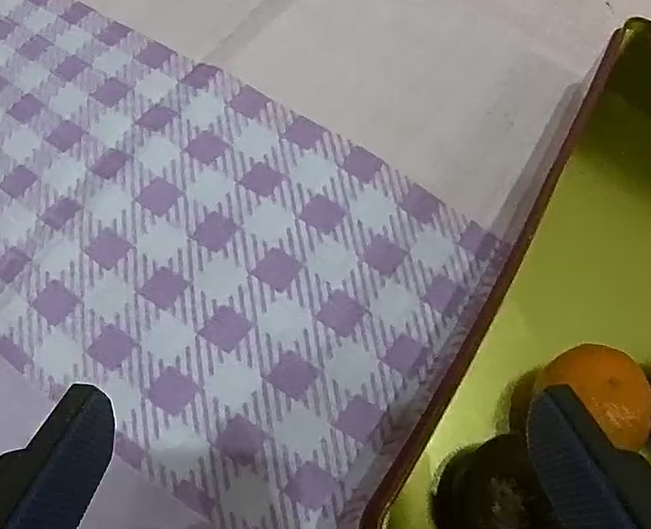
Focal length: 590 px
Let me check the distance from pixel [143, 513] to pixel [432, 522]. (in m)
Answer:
around 0.087 m
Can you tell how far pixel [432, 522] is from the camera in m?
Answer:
around 0.167 m
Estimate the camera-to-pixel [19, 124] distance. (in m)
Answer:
around 0.209 m
